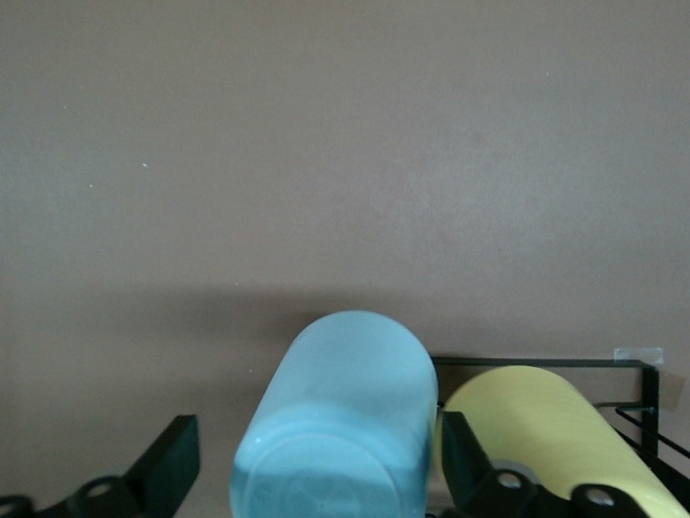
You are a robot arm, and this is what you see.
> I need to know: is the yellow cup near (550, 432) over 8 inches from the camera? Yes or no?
no
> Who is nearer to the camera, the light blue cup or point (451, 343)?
light blue cup
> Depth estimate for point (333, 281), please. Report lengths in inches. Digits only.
10.9
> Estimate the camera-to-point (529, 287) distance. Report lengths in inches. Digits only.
10.7
